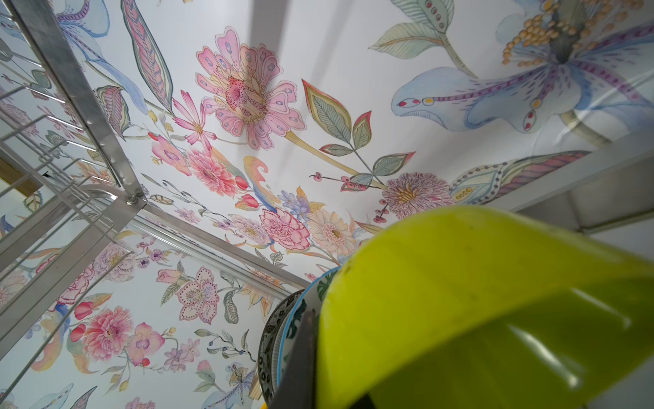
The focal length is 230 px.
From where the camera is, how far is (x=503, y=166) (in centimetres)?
23.1

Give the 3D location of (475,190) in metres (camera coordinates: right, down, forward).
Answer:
(0.179, -0.004, 0.261)

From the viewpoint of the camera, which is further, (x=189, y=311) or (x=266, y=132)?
(x=189, y=311)

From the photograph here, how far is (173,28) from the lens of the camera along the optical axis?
0.25 metres

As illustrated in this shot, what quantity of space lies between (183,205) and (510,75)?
69.3 cm

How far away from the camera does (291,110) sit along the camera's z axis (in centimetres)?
28.3

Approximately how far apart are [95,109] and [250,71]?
14.5cm

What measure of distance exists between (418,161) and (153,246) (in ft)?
3.02

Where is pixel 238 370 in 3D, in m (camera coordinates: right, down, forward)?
(-0.264, 0.548, 0.759)

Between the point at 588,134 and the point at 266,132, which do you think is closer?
the point at 588,134

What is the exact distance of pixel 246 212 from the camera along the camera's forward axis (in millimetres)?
531

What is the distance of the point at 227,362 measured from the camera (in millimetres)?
756

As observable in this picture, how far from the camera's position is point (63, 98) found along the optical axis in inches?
6.69

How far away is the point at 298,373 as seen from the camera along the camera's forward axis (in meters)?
0.06

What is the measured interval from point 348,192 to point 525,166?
20.5 centimetres

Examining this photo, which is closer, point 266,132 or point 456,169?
point 456,169

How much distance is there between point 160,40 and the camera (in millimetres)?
272
